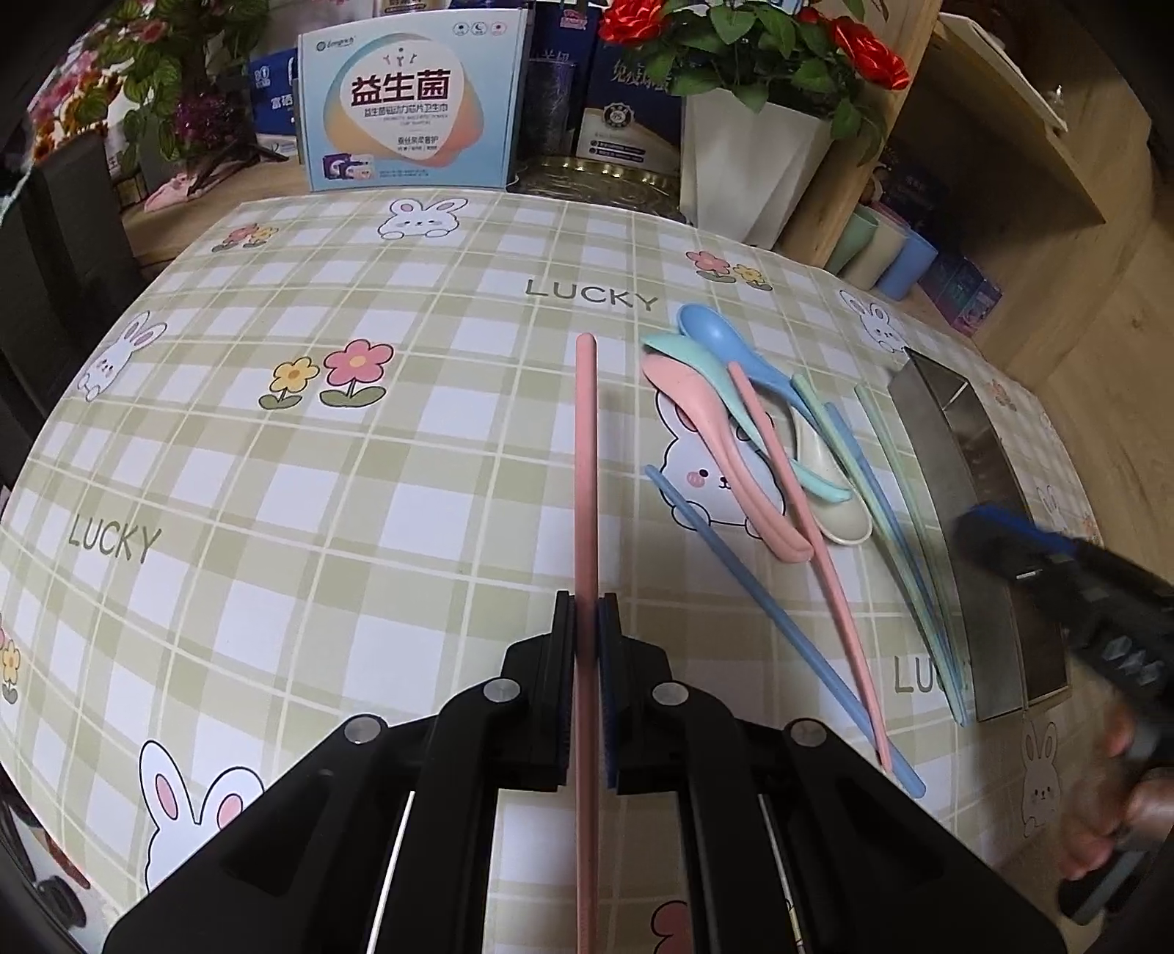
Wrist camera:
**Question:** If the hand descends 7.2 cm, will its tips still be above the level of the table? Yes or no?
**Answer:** No.

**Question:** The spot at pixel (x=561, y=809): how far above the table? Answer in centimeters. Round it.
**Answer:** 0 cm.

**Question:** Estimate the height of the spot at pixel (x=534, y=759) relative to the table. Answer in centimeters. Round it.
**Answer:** 9 cm.

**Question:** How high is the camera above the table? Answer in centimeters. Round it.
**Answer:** 17 cm.

